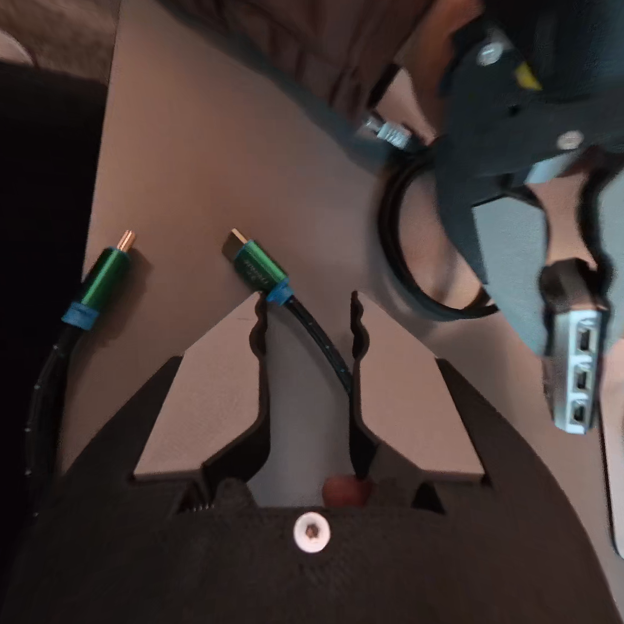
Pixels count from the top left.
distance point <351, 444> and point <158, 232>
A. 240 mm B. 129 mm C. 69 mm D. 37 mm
B
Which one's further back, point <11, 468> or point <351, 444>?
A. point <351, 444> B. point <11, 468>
B
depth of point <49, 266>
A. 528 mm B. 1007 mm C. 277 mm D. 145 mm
D
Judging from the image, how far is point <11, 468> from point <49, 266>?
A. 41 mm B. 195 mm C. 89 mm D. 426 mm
C
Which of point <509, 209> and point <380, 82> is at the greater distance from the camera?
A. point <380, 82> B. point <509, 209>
A
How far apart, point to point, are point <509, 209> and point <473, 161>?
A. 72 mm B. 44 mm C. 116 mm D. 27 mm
D
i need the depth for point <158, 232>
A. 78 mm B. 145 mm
B
